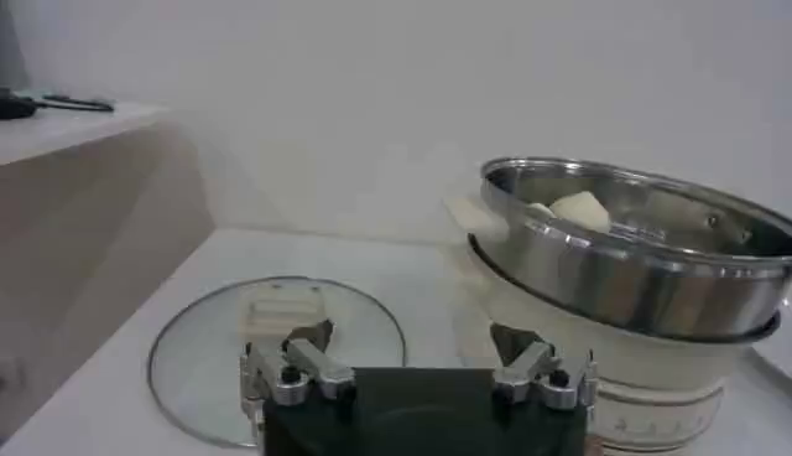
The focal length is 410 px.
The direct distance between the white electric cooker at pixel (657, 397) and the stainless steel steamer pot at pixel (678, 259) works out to 14.0 cm.
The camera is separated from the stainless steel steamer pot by 28.0 cm.
